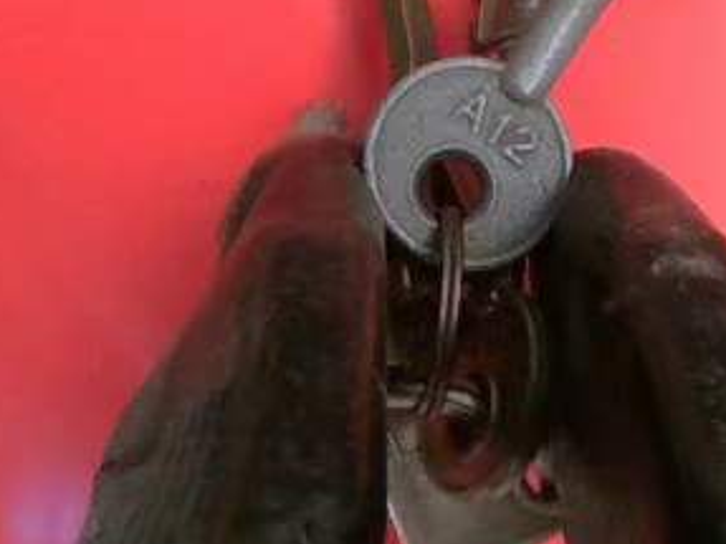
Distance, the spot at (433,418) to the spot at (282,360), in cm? 3.1cm
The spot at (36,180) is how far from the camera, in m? 0.114m
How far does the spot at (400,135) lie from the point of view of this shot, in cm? 9.7cm
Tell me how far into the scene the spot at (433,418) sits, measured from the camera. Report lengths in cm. 9.1cm
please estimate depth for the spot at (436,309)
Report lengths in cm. 9.1cm
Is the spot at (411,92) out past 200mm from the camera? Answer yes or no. No
